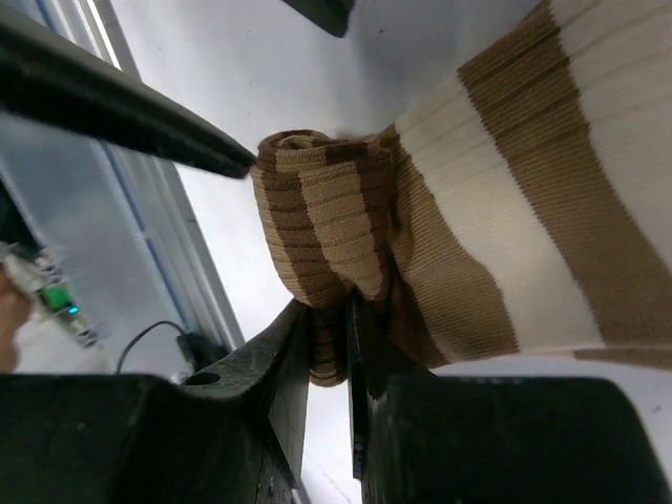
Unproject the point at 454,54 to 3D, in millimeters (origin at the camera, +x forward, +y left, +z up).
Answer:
(102, -27, 49)

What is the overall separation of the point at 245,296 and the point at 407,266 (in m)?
0.14

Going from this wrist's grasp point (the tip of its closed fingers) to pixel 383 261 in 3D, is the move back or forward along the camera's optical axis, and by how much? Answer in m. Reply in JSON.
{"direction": "back", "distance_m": 0.024}

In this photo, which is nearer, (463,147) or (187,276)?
(463,147)

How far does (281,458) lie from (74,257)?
53.9 cm

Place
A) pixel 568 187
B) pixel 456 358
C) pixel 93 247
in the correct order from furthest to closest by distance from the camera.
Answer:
pixel 93 247 > pixel 456 358 > pixel 568 187

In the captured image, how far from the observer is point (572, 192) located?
0.09 meters

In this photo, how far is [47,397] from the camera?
0.03 meters

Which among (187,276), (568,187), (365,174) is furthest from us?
(187,276)

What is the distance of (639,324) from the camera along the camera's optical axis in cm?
9.1

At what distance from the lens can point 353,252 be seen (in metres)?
0.12

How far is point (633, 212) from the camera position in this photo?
0.09m

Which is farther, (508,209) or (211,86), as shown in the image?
(211,86)

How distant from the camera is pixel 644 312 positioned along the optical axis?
3.54 inches

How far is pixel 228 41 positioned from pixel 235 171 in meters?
0.11

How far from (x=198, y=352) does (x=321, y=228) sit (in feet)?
0.76

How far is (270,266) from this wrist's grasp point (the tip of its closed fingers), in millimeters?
65

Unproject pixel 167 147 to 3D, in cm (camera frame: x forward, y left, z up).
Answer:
(5.8, 2.5, 1.5)

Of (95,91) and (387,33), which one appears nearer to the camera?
(95,91)

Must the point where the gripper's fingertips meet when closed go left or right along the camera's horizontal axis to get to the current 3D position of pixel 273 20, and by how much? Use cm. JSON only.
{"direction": "left", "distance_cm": 1.8}

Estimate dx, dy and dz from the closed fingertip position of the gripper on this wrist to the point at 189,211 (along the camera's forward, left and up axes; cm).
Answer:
(9.3, 8.6, 4.1)

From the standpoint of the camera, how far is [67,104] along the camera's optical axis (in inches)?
1.86

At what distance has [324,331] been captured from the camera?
0.435 feet

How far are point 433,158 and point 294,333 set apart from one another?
5.8 cm

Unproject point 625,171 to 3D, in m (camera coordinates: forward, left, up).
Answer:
(0.082, -0.057, 0.016)

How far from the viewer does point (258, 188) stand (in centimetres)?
11.5

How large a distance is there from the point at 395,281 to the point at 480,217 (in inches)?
1.46
